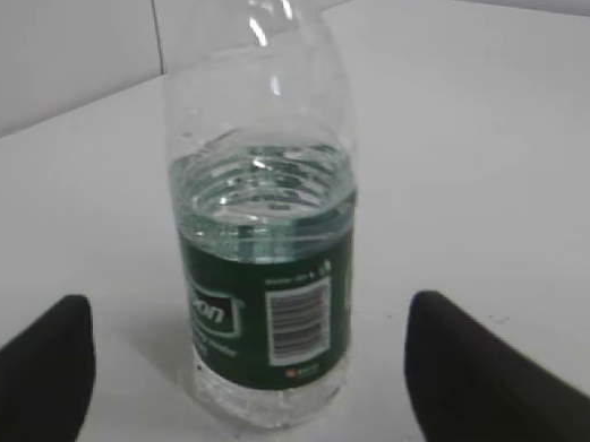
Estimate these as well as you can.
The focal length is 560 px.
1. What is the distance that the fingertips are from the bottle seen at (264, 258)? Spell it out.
Four centimetres.
